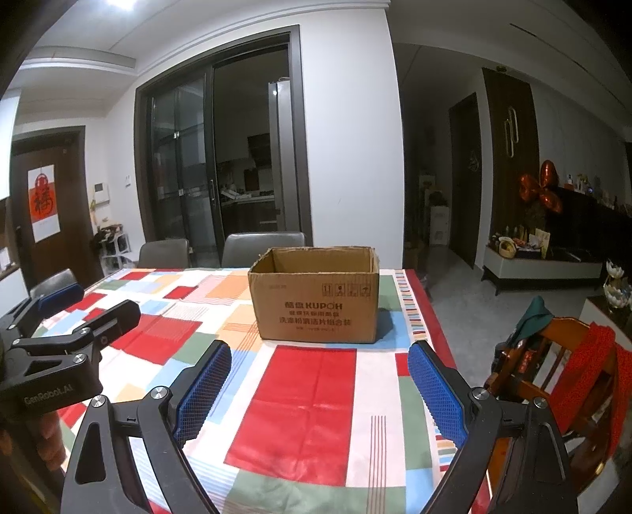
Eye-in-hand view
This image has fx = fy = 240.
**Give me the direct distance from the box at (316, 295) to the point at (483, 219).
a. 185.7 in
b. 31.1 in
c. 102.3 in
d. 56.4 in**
c. 102.3 in

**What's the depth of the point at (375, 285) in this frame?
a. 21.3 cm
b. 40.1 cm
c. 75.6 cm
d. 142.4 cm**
b. 40.1 cm

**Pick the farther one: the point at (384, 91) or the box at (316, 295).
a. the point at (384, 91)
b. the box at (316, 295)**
a. the point at (384, 91)

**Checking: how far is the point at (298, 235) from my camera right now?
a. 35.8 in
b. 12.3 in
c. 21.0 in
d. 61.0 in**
a. 35.8 in

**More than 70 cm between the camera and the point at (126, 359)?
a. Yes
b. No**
b. No

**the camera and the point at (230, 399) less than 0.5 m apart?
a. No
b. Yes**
b. Yes

